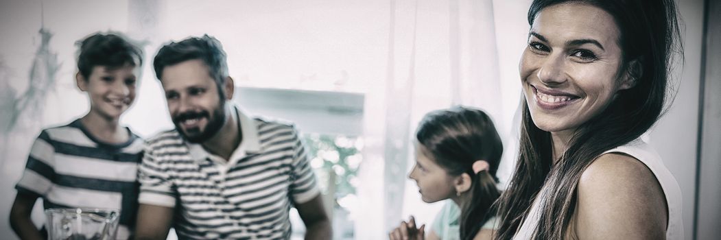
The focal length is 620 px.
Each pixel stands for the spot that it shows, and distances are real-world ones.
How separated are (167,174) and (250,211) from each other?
0.67 ft

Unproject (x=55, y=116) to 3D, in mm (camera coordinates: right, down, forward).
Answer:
(-710, -7, 1451)

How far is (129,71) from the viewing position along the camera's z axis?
1.42 meters

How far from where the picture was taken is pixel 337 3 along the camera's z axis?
4.95 feet

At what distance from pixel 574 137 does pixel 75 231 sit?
77cm

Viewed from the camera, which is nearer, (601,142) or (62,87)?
(601,142)

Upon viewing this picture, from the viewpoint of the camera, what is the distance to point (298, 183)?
1472 mm

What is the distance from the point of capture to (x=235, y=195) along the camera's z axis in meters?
1.42

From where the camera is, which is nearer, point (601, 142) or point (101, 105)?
point (601, 142)

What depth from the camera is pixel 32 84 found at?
4.85ft

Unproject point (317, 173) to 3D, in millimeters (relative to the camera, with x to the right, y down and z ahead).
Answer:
(-103, 129, 1512)

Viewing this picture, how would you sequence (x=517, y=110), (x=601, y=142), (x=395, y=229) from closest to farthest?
1. (x=601, y=142)
2. (x=395, y=229)
3. (x=517, y=110)

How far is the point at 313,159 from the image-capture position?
1517 millimetres

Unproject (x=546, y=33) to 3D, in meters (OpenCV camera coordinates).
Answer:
(0.27, -0.12, 0.90)

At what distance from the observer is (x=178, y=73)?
4.59 ft

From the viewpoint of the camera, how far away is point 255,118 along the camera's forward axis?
1.47 meters

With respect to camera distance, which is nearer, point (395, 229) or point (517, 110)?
point (395, 229)

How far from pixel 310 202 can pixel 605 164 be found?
873 mm

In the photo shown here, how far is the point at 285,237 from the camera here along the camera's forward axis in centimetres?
147

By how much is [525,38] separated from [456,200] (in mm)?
432

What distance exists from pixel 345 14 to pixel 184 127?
0.46 meters

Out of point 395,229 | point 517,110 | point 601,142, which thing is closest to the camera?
point 601,142

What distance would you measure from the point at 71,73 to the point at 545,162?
3.57 ft
